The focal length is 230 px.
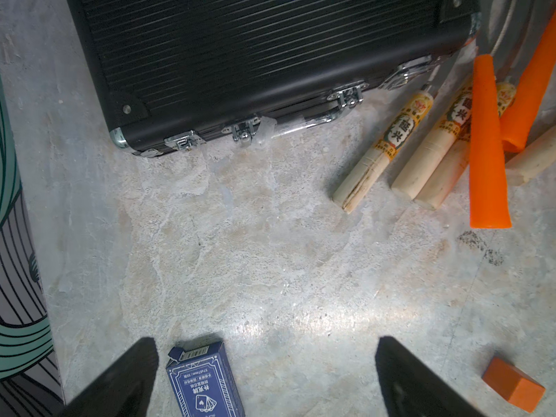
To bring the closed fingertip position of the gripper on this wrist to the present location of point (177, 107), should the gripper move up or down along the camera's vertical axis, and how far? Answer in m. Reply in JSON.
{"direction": "up", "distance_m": 0.124}

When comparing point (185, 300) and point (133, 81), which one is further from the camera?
point (185, 300)

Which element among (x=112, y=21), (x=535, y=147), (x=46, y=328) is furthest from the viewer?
(x=46, y=328)

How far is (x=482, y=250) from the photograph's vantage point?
0.27 metres

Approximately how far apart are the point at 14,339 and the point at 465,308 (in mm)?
515

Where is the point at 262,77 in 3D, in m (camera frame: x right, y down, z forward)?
(-0.012, -0.093, 0.179)

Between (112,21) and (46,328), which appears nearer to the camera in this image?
(112,21)

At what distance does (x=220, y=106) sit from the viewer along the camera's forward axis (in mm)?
179

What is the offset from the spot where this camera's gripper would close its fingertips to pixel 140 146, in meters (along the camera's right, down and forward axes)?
(-0.106, -0.099, 0.090)

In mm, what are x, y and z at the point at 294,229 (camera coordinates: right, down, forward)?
(17, 21, 252)

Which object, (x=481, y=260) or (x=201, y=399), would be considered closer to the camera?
(x=201, y=399)

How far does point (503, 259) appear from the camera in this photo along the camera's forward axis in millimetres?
267

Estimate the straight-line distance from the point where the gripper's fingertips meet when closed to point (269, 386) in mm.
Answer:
221

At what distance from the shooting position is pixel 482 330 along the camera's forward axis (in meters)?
0.27

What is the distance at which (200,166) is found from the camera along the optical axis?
242mm

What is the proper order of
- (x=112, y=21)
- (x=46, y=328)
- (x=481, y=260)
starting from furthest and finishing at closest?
1. (x=46, y=328)
2. (x=481, y=260)
3. (x=112, y=21)

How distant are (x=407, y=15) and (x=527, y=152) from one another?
176mm

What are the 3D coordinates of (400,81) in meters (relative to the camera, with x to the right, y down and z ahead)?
(0.103, -0.100, 0.205)

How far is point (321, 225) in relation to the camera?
0.831 ft

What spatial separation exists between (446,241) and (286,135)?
201 millimetres

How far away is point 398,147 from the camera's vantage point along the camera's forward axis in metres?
0.23

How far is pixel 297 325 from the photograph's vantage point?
0.26m

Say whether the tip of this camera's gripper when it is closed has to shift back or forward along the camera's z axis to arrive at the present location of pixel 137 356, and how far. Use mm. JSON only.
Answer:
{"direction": "back", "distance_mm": 17}

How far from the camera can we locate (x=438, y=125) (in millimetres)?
234

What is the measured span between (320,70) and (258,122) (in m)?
0.06

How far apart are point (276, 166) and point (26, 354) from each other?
36.6 centimetres

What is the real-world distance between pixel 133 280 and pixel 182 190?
109 millimetres
